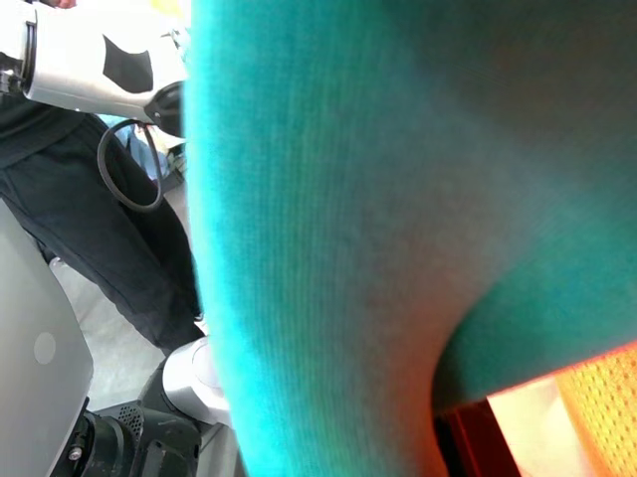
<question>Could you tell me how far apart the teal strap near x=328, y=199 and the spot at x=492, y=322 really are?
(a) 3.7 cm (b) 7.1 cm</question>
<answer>(a)</answer>
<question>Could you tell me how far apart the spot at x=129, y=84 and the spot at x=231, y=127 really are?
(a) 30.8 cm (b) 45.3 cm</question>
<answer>(a)</answer>
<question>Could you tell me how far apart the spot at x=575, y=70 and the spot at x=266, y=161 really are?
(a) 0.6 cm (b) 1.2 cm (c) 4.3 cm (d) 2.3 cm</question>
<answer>(c)</answer>
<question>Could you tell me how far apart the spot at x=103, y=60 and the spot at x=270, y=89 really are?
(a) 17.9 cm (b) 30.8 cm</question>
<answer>(b)</answer>
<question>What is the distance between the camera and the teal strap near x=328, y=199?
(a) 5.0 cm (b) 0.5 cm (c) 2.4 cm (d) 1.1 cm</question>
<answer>(a)</answer>
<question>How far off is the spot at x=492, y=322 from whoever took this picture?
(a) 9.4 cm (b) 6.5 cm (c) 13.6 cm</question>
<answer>(b)</answer>
